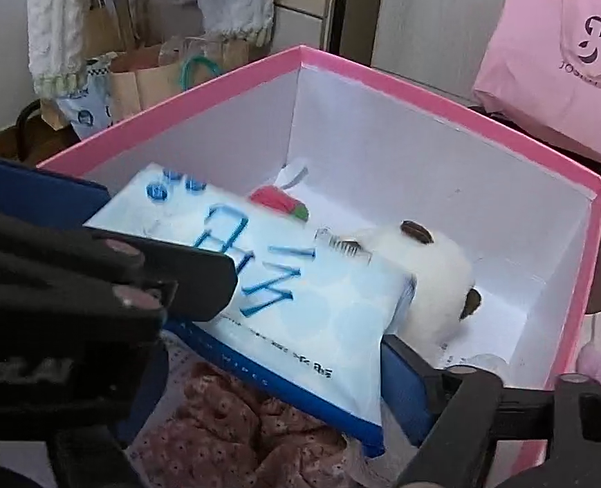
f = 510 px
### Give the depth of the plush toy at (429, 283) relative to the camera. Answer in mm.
approximately 235 mm

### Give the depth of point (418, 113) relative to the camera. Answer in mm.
approximately 291 mm

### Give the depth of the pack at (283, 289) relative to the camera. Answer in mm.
approximately 151 mm

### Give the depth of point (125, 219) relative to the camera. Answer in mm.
approximately 155 mm

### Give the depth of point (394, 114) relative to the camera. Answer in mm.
approximately 300 mm

